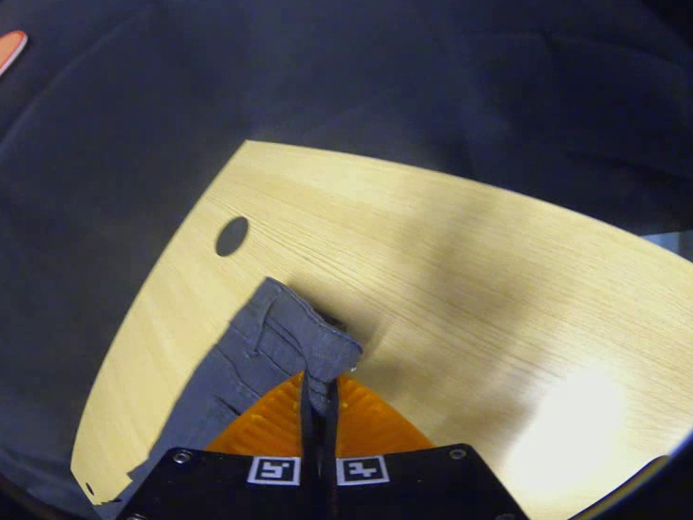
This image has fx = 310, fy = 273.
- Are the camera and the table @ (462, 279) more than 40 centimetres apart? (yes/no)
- No.
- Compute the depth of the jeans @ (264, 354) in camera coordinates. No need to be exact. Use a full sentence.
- From where the picture was taken, the jeans @ (264, 354) is about 19 centimetres away.
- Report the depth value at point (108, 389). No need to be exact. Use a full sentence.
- In camera coordinates, point (108, 389) has a depth of 31 centimetres.
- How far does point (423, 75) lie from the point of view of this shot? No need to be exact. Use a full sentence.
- The range from the camera to point (423, 75) is 40 centimetres.
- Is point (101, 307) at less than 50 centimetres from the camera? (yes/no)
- Yes.
